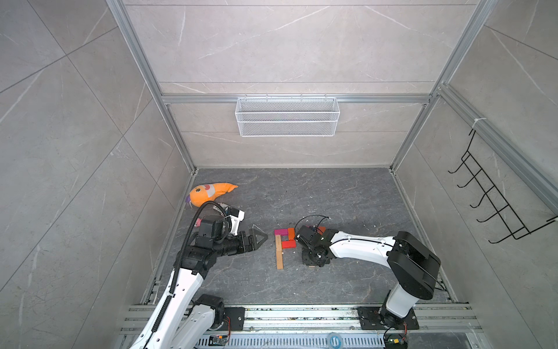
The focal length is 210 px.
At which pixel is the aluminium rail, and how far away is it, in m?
(258, 319), 0.762 m
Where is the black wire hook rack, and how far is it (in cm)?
(477, 172), 73.7 cm
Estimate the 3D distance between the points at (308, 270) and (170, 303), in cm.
54.7
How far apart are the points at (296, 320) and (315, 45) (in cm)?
100.7
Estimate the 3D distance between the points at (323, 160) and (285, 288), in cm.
72.3
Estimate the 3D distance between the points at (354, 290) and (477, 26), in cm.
103.7
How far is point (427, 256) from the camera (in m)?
0.482
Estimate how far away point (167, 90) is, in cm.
92.1
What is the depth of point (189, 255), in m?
0.521
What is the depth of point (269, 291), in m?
0.815
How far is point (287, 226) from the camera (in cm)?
98.8
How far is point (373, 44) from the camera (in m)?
0.790
